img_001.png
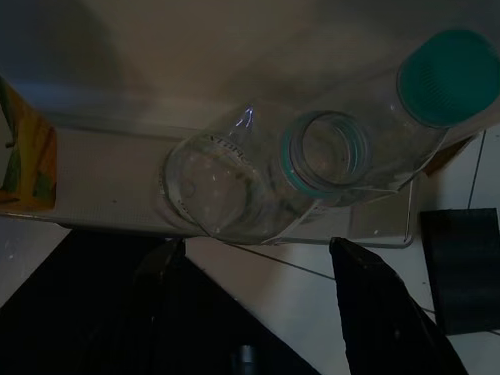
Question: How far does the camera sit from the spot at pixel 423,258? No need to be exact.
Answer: 28 in.

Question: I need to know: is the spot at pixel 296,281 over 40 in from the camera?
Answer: No.

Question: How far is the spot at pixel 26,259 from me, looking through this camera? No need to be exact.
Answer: 23 in.

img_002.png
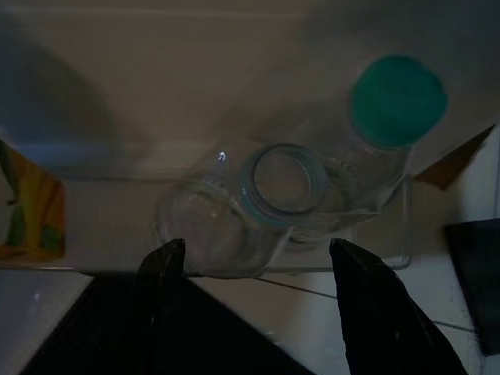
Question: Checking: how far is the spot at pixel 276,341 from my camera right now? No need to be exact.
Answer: 24 in.

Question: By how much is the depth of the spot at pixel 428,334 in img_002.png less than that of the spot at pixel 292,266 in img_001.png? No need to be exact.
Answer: 23 in.

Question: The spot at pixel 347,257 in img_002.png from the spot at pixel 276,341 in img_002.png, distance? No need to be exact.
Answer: 22 in.

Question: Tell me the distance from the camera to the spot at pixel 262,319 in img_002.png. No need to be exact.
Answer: 25 in.

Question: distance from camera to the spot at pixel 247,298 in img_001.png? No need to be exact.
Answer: 25 in.

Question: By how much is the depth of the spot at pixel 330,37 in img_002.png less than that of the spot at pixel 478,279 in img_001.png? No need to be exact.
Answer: 18 in.

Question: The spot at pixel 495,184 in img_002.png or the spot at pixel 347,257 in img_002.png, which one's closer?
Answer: The spot at pixel 347,257 in img_002.png.

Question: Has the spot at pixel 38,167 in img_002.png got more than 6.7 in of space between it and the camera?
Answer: Yes.

